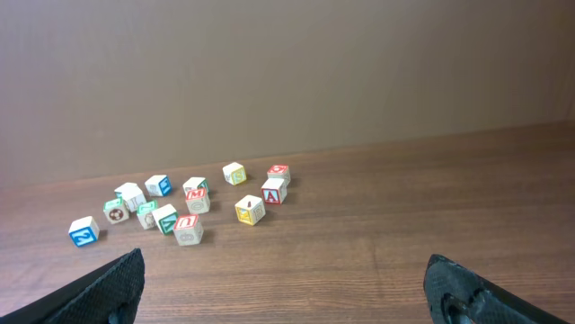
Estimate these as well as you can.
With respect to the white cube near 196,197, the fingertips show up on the right side of the frame.
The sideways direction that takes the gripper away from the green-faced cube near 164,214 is right.
